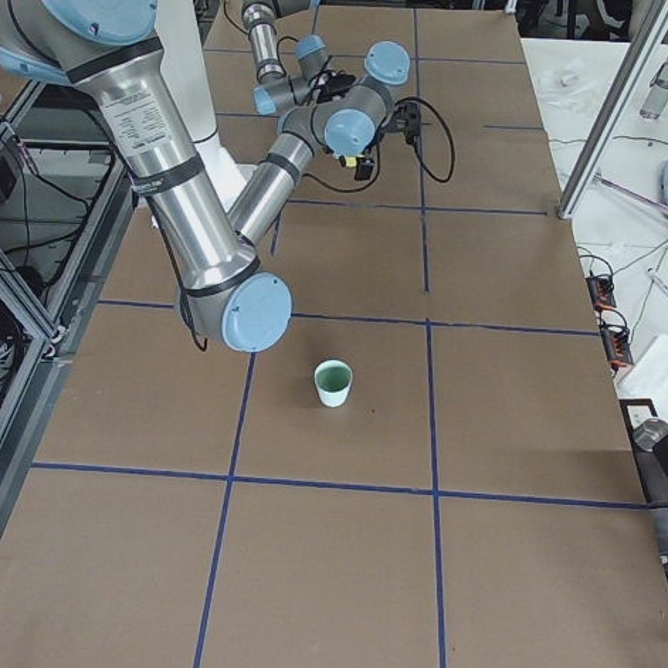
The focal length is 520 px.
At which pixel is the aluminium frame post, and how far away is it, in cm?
(655, 24), 101.6 cm
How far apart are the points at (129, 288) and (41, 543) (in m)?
0.60
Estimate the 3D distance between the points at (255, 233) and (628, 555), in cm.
88.0
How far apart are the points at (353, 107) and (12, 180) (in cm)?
235.4
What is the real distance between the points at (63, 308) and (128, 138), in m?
1.81
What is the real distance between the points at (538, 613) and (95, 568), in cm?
77.3
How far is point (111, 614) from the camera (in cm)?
88.9
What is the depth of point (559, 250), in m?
1.38
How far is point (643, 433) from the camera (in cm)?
108.6
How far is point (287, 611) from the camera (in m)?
0.89
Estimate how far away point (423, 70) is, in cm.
188.4
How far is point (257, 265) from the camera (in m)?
0.75
